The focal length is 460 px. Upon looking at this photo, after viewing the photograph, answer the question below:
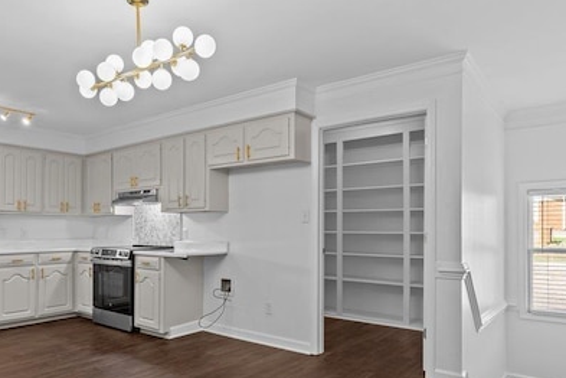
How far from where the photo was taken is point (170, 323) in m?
4.69

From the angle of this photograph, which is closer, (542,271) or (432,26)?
(432,26)

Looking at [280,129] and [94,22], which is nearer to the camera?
[94,22]

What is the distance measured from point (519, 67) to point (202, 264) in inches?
141

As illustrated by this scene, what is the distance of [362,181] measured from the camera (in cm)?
657

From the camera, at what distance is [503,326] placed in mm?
5311

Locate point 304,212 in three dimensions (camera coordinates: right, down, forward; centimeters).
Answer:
(19, 24, 449)

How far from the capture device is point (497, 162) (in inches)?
204

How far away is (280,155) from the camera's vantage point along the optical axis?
4299 millimetres

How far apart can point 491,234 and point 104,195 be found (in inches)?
183

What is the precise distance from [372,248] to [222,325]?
2461 millimetres

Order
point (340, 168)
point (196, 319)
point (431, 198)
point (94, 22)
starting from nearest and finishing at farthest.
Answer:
point (94, 22), point (431, 198), point (196, 319), point (340, 168)

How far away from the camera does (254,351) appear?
4.31m

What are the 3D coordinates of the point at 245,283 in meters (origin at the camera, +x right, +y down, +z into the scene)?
(-0.41, 1.02, 4.84)

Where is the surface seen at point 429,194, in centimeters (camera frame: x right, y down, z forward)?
(116, 5, 386)

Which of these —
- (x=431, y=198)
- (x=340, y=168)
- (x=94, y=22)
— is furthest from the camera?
(x=340, y=168)

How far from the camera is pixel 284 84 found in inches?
168

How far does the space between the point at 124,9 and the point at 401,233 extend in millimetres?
4329

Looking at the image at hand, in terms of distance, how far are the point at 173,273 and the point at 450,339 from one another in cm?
273

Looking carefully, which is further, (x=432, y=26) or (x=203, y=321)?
(x=203, y=321)

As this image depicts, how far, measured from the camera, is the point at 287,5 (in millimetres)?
2849

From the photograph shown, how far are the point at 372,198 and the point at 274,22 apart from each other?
3833 mm

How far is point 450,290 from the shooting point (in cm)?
371
